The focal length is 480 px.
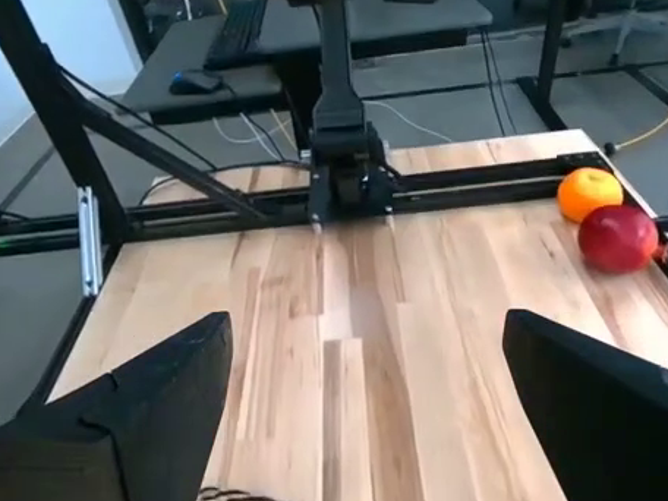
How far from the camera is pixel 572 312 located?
53.6 centimetres

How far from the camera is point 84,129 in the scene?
61.7 cm

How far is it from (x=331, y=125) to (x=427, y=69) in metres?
2.837

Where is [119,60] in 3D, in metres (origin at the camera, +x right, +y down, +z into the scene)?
(-1.482, -1.309, 3.243)

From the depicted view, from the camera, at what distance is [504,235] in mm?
646

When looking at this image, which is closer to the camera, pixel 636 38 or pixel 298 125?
pixel 298 125

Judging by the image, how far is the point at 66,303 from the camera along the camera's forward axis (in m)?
0.684

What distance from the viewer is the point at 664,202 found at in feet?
6.390

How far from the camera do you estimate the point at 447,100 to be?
9.279 feet

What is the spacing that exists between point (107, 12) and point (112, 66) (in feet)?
1.106

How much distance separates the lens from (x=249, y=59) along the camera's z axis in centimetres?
105.3

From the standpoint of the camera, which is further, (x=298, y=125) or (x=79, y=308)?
(x=298, y=125)

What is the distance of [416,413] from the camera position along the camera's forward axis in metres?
0.469

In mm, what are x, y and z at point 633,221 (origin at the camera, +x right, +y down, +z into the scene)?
(338, -32, 536)

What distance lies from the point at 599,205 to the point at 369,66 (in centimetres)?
300.3

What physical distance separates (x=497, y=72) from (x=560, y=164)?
8.588ft

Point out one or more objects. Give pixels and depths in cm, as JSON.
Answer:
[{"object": "table", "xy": [438, 352], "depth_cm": 52.0}]

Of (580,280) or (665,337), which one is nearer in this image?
(665,337)
